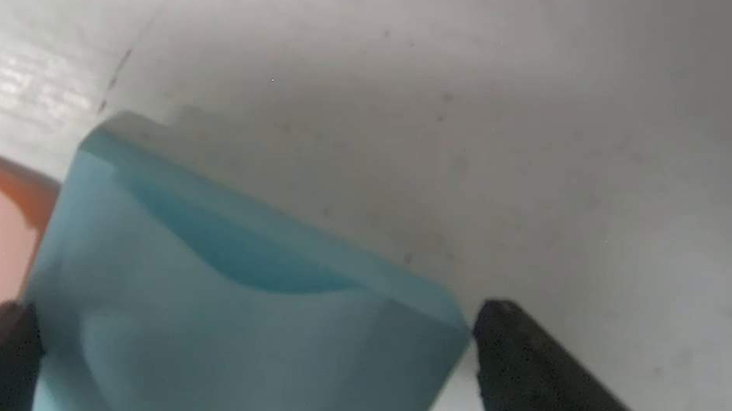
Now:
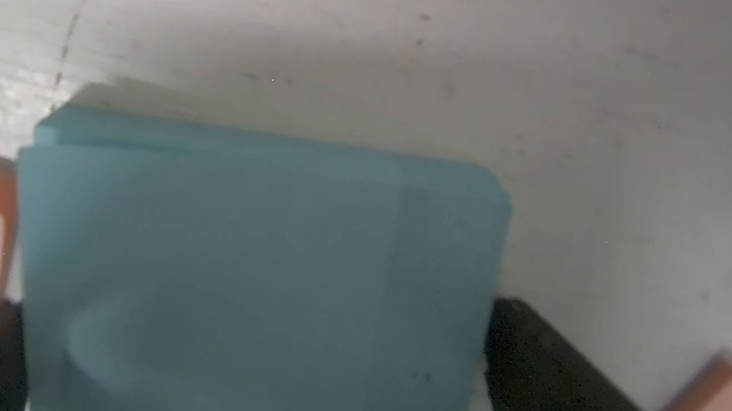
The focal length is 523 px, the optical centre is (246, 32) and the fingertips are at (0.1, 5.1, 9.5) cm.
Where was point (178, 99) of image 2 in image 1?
[211, 136]
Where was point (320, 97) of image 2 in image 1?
[342, 150]
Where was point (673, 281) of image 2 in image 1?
[632, 353]
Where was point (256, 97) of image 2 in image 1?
[285, 147]
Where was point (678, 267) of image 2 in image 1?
[636, 342]
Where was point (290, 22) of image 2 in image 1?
[327, 82]
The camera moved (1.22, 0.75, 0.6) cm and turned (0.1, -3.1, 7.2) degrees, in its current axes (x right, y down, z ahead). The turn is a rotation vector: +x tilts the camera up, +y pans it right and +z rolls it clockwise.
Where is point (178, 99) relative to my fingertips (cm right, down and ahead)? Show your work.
Same point in image 1: (211, 136)
Lens distortion: small
Without the rotation = (211, 136) rotated by (-0.1, 3.1, -7.2) degrees = (253, 139)
Disparity in x = 253 - 178 = 75 px
Pixels from centre = 253 - 246 = 7 px
Depth = (focal length * move right - pixels from centre * move ahead) / disparity = (523 * 1.22 - 7 * 0.6) / 75 = (638.06 - 4.2) / 75 = 633.86 / 75 = 8.5 cm
Right of the camera = (x - centre x) * depth / focal length = (178 - 246) * 8.5 / 523 = -1.1 cm
Down from the camera = (y - centre y) * depth / focal length = (99 - 32) * 8.5 / 523 = 1.1 cm
Offset = (right, down, depth) - fingertips = (-1.1, 1.1, 8.5) - (0.1, 5.1, 9.5) = (-1.2, -4.0, -1.0) cm
Would closing now pinch that exact spot? no
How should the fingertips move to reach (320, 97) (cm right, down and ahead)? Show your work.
Same point in image 1: (342, 150)
Lens distortion: small
Without the rotation = (342, 150) rotated by (-0.1, 3.1, -7.2) degrees = (386, 137)
Disparity in x = 386 - 320 = 66 px
Pixels from centre = 386 - 246 = 140 px
Depth = (focal length * move right - pixels from centre * move ahead) / disparity = (523 * 1.22 - 140 * 0.6) / 66 = (638.06 - 84) / 66 = 554.06 / 66 = 8.4 cm
Right of the camera = (x - centre x) * depth / focal length = (320 - 246) * 8.4 / 523 = 1.2 cm
Down from the camera = (y - centre y) * depth / focal length = (97 - 32) * 8.4 / 523 = 1.0 cm
Offset = (right, down, depth) - fingertips = (1.2, 1.0, 8.4) - (0.1, 5.1, 9.5) = (1.1, -4.1, -1.1) cm
Would closing now pinch that exact spot? no
